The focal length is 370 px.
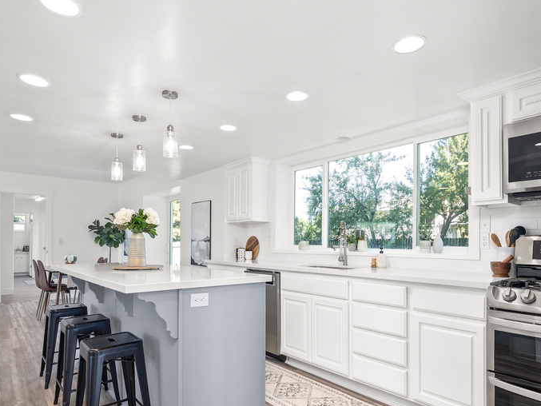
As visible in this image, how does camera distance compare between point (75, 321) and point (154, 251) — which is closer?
point (75, 321)

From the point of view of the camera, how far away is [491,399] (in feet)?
6.24

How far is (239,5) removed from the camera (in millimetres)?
1779

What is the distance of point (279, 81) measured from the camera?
8.43 ft

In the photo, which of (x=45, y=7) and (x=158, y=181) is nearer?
(x=45, y=7)

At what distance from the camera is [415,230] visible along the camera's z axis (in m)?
3.34

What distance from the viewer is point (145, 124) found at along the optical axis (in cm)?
358

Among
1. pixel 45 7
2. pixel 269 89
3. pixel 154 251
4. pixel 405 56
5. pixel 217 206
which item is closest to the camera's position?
pixel 45 7

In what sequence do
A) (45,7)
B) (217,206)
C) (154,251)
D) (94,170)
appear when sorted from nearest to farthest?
(45,7) < (217,206) < (94,170) < (154,251)

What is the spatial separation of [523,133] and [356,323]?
1699 millimetres

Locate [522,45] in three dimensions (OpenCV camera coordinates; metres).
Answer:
(1.33, -0.82, 2.01)

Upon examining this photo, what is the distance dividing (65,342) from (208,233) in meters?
3.13

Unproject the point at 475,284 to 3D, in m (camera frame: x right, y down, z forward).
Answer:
(1.22, 0.49, 2.13)

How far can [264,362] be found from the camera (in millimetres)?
2270

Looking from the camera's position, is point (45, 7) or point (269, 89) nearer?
point (45, 7)

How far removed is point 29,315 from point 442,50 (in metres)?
6.50

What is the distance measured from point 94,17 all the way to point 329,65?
4.13 ft

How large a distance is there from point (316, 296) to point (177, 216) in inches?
200

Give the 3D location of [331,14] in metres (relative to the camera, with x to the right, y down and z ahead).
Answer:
(0.29, -0.86, 1.83)

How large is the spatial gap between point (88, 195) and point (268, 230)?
472 cm

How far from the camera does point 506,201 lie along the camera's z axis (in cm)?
235

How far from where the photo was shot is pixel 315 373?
3.24 m

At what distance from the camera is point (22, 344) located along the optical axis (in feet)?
13.9
